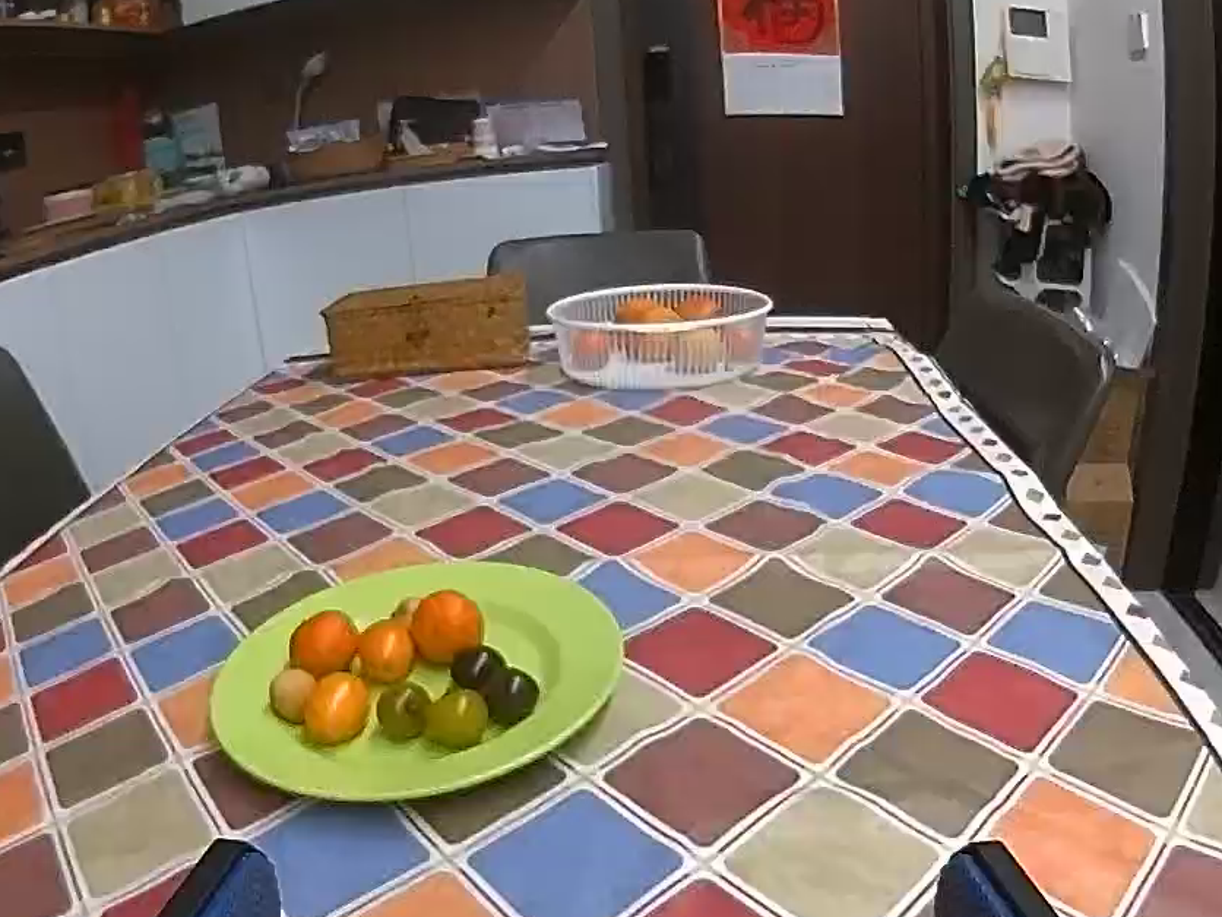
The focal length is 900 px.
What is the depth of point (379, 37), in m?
2.00
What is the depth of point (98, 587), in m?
0.62
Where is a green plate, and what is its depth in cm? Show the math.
Location: (548, 628)
Edges: (210, 723), (622, 641)
Span in pixels = sqrt((622 - 210)**2 + (723 - 641)**2) = 420 px
True span ~ 21.8 cm
Depth = focal length * true span / span in pixels = 900 * 21.8 / 420 = 46.7 cm
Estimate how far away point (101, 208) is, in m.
1.74
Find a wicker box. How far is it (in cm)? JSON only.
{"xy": [434, 323], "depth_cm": 106.7}
